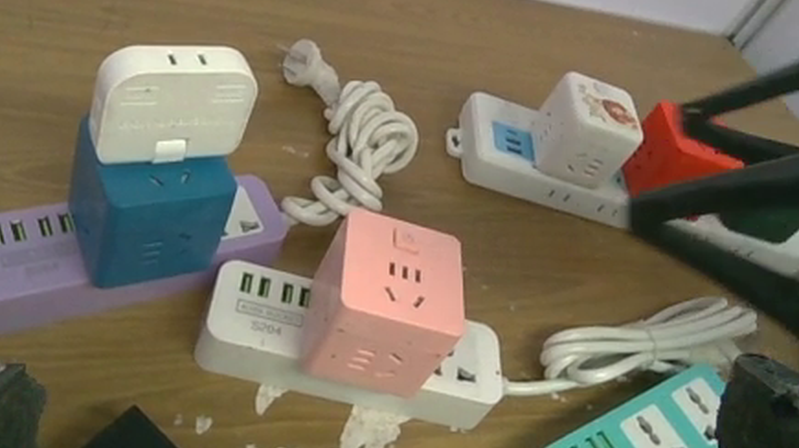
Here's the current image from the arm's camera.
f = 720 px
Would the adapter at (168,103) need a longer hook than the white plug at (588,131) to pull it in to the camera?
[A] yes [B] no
[B]
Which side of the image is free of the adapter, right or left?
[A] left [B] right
[B]
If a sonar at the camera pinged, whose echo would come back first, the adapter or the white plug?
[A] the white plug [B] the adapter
[B]
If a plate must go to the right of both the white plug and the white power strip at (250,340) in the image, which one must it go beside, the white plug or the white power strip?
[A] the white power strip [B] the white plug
[B]
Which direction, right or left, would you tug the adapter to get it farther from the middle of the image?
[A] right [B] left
[B]
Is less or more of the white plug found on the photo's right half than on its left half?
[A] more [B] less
[A]
